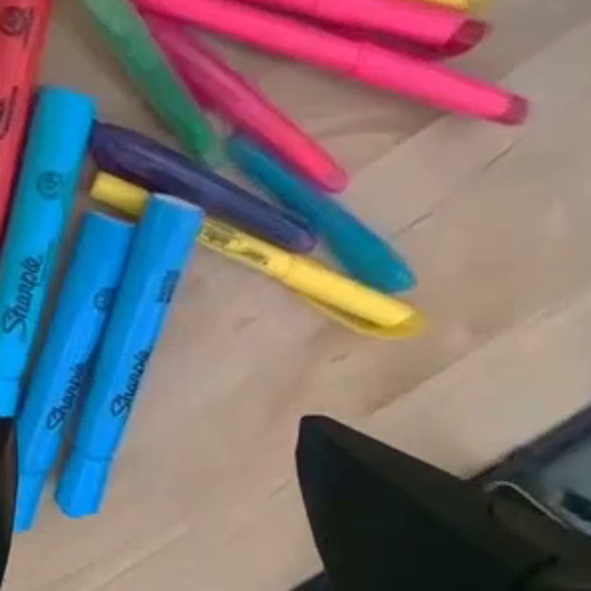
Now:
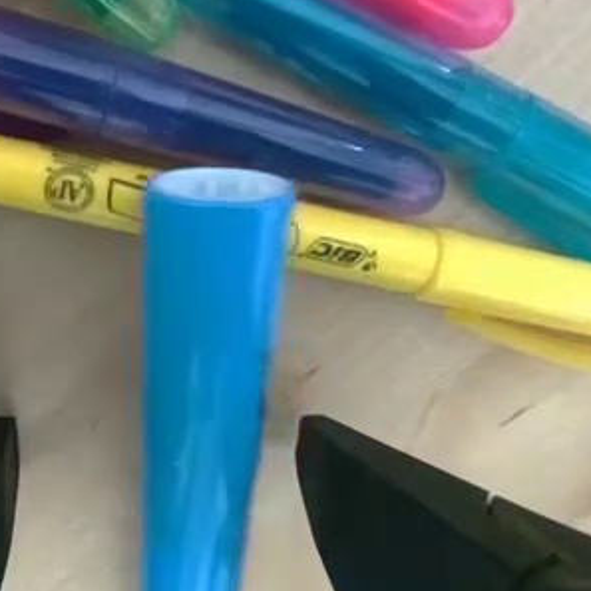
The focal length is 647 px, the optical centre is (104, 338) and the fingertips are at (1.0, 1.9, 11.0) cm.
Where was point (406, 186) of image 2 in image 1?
[300, 240]
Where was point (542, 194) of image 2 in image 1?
[352, 254]
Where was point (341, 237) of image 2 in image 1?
[257, 249]
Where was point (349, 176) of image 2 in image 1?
[278, 232]
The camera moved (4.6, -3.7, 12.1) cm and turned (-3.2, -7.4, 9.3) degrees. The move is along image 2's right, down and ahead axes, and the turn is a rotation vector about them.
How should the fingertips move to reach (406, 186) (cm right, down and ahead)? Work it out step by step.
In image 1: (300, 240)
Lens distortion: small, but the parallax is too slight for a reliable depth
Estimated depth ≈ 9.1 cm
Right of the camera = (x − centre x) × depth ÷ focal length = (406 − 104) × 9.1 ÷ 647 = 4.2 cm
Down from the camera = (y − centre y) × depth ÷ focal length = (186 − 338) × 9.1 ÷ 647 = -2.1 cm
From the fingertips = (right, down, depth) − fingertips = (4.2, -2.1, 9.1) − (1.0, 1.9, 11.0) = (3.2, -4.0, -1.9) cm
Would closing now pinch that exact spot? no
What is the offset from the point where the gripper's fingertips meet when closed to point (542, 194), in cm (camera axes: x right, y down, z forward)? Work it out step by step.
In image 1: (352, 254)
Lens distortion: small
Without the rotation = (352, 254) rotated by (3.2, 7.4, -9.3) degrees = (435, 162)
Shift in x = 435 − 542 = -107 px
Pixels from centre = 435 − 104 = 331 px
Depth = (focal length × move right − pixels from centre × move ahead) ÷ shift = (647 × 4.6 − 331 × 12.1) ÷ (-107) = (2976.2 − 4005.1) ÷ (-107) = -1028.9 ÷ (-107) = 9.6 cm
Right of the camera = (x − centre x) × depth ÷ focal length = (542 − 104) × 9.6 ÷ 647 = 6.5 cm
Down from the camera = (y − centre y) × depth ÷ focal length = (194 − 338) × 9.6 ÷ 647 = -2.1 cm
From the fingertips = (right, down, depth) − fingertips = (6.5, -2.1, 9.6) − (1.0, 1.9, 11.0) = (5.5, -4.0, -1.4) cm
Would closing now pinch that exact spot? no
